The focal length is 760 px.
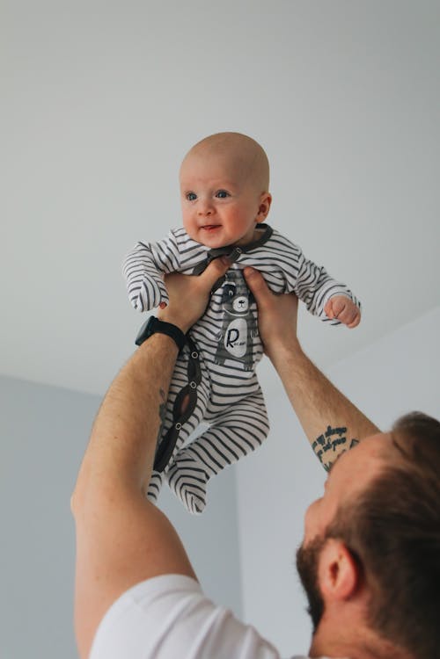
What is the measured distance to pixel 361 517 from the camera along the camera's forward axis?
2.33 ft

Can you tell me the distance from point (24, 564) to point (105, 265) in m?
1.31

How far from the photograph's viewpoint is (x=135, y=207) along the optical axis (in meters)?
2.37

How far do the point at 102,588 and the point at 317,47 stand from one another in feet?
4.88

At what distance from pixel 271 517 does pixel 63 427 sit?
1.02m

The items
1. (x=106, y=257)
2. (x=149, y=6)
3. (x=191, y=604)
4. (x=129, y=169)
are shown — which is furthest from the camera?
(x=106, y=257)

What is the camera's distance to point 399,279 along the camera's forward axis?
2.78 m

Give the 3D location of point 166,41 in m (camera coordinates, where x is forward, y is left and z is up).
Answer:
(1.79, 0.12, 0.68)

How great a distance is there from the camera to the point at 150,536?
2.27ft

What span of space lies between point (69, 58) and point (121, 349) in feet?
5.27

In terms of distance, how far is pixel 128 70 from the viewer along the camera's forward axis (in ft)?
6.13

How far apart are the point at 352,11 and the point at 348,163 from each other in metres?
0.51

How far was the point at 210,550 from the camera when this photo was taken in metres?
3.53

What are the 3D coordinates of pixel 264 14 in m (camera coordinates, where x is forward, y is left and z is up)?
(1.73, -0.10, 0.71)

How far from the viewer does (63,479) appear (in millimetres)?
3303

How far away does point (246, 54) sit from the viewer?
183cm

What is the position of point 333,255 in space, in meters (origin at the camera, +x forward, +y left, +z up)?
(2.63, -0.39, 0.26)

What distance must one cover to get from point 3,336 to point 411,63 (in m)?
1.98

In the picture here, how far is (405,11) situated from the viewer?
174 centimetres

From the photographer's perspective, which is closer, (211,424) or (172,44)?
(211,424)

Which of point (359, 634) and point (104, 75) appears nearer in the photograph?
point (359, 634)

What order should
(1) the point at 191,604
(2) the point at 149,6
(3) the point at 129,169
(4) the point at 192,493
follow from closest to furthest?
1. (1) the point at 191,604
2. (4) the point at 192,493
3. (2) the point at 149,6
4. (3) the point at 129,169

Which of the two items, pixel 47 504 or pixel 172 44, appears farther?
pixel 47 504
